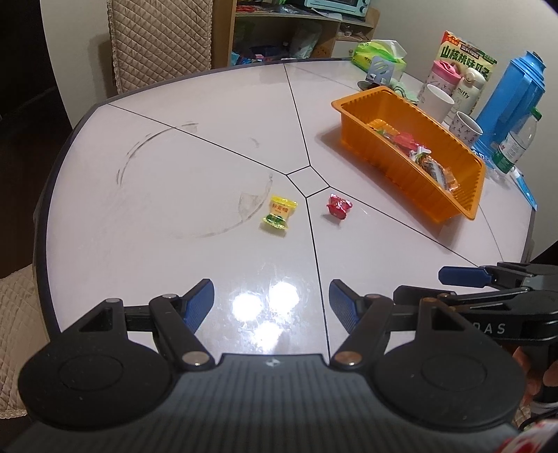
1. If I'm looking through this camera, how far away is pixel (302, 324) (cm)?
It's 24.8 cm away.
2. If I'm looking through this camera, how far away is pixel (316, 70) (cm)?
It's 59.2 cm away.
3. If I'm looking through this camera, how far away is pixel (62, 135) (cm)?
It's 115.1 cm away.
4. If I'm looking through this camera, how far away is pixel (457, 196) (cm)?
It's 37.6 cm away.
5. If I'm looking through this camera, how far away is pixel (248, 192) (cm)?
It's 33.2 cm away.
